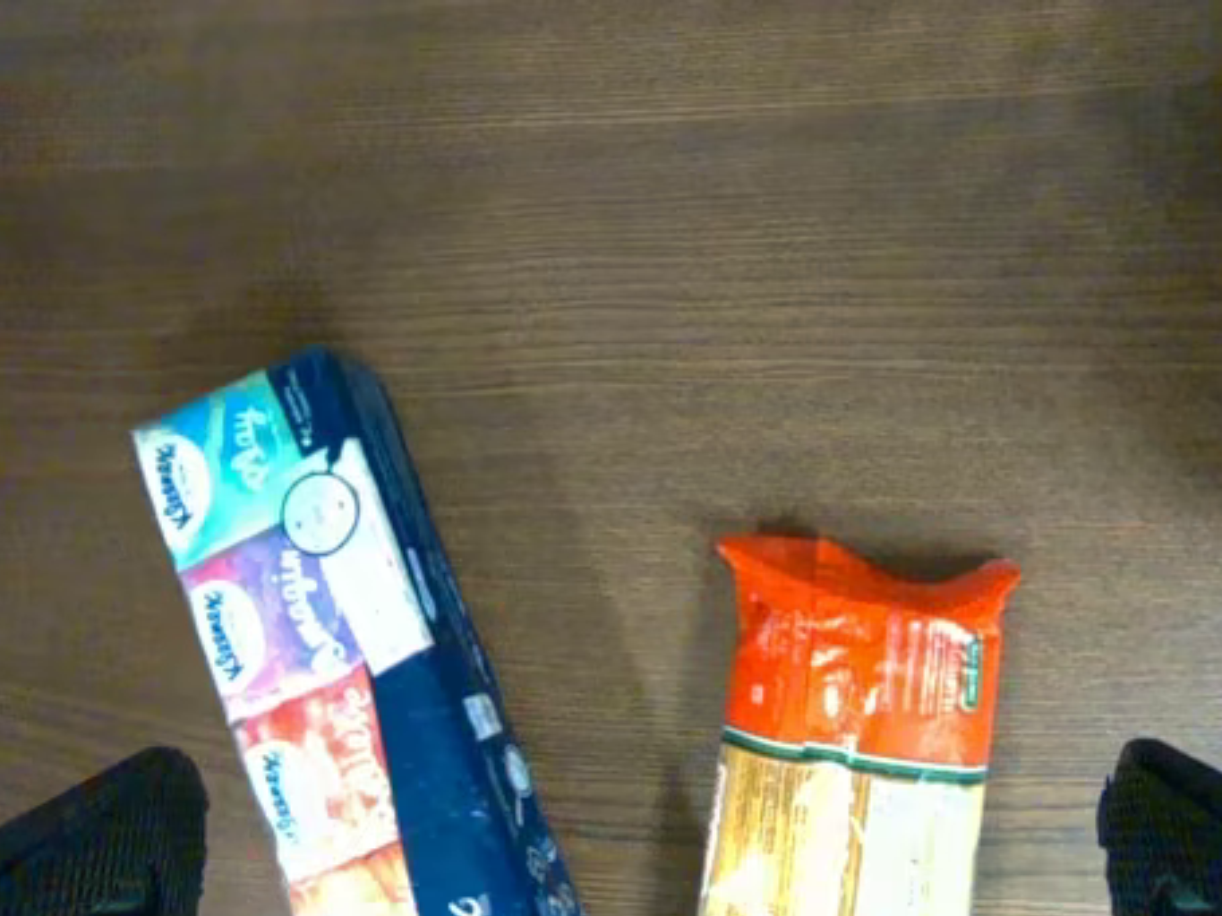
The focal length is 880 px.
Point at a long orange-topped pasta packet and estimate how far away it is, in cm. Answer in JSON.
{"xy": [866, 680], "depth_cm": 26.7}
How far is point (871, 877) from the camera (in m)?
0.262
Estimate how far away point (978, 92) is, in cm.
32.1
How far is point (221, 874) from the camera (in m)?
0.086
